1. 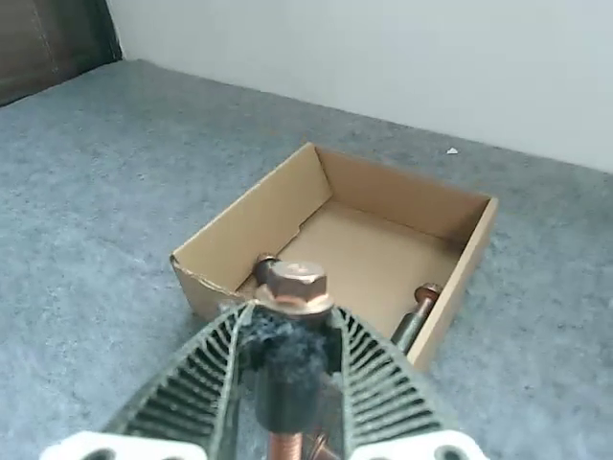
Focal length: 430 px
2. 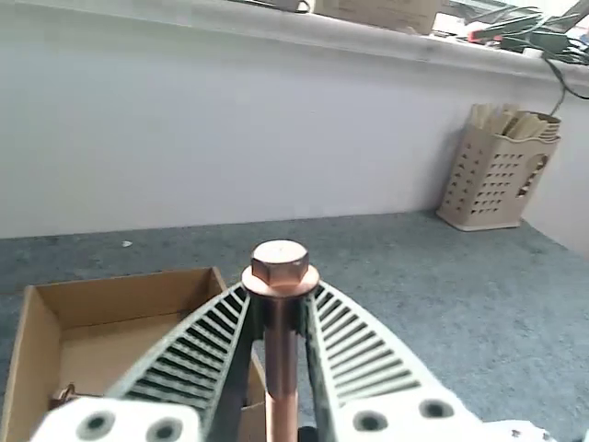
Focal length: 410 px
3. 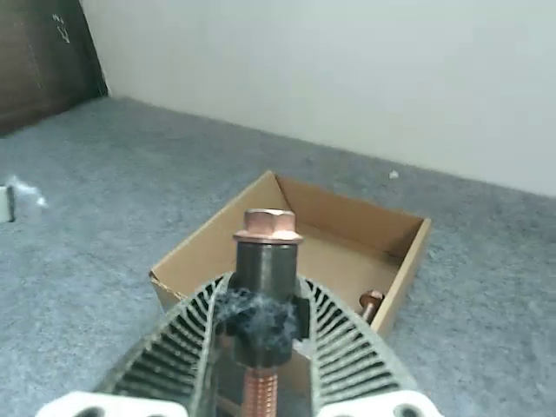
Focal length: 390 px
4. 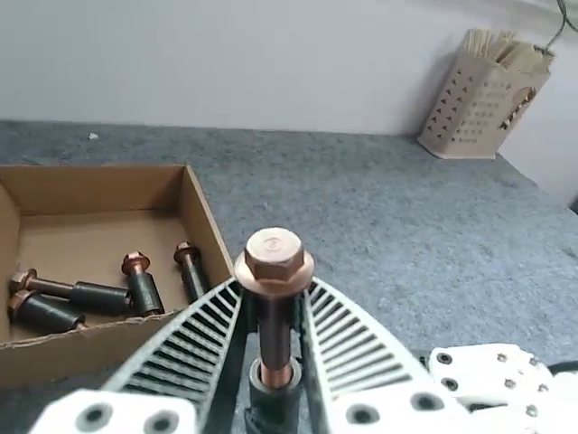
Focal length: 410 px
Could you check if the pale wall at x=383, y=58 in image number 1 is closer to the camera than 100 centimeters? Yes.
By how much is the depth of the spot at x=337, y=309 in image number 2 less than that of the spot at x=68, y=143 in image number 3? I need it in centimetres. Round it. 45 centimeters.
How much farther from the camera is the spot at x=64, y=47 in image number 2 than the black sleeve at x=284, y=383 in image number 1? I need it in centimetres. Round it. 28 centimeters.
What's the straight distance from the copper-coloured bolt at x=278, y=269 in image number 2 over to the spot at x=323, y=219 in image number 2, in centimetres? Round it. 51 centimeters.
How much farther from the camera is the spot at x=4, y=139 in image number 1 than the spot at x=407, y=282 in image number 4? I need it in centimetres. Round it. 10 centimeters.
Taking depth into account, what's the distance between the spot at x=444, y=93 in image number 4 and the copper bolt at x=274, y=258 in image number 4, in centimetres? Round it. 60 centimeters.
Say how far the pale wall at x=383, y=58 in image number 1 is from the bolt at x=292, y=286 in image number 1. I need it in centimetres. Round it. 39 centimeters.
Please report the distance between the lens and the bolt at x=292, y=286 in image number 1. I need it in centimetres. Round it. 10 centimeters.
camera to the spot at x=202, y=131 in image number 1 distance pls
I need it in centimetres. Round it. 49 centimeters.
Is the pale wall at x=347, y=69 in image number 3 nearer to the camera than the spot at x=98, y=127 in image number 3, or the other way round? The pale wall at x=347, y=69 in image number 3.
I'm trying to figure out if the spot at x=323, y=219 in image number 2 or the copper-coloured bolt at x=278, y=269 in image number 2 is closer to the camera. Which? The copper-coloured bolt at x=278, y=269 in image number 2.
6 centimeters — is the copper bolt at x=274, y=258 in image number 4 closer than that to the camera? No.
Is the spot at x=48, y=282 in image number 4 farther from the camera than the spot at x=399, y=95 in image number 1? No.
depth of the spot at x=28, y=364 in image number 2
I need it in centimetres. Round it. 27 centimeters.
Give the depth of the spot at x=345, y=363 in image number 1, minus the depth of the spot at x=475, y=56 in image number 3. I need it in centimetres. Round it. -27 centimeters.
